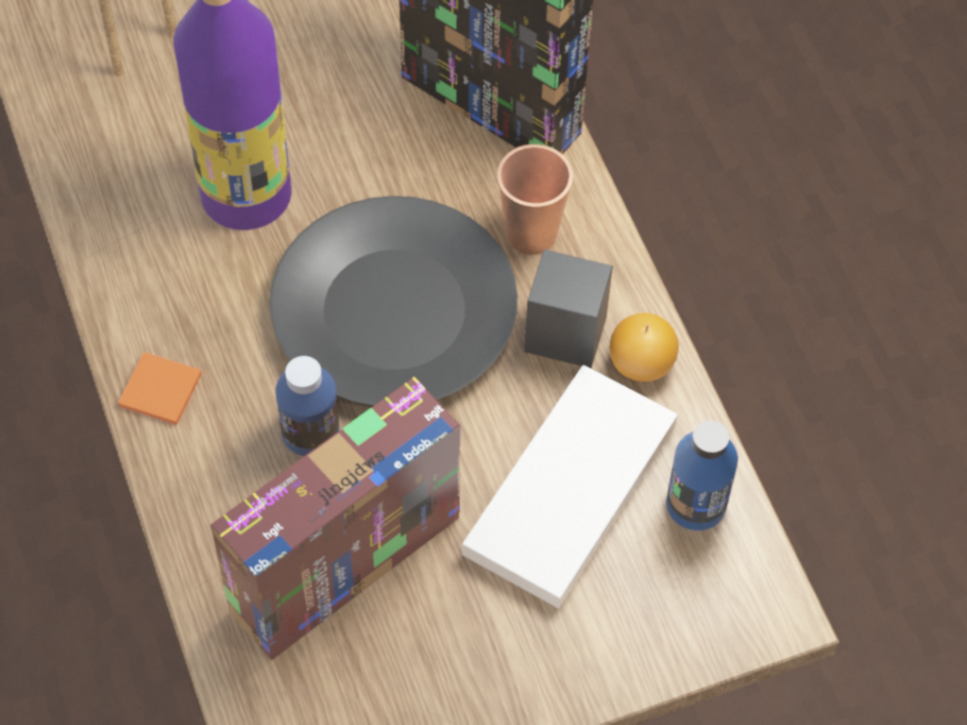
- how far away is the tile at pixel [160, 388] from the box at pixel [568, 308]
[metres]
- approximately 0.38 meters
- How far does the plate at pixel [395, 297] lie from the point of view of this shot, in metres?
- approximately 2.01 meters
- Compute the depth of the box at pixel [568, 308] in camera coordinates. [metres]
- approximately 1.91 meters
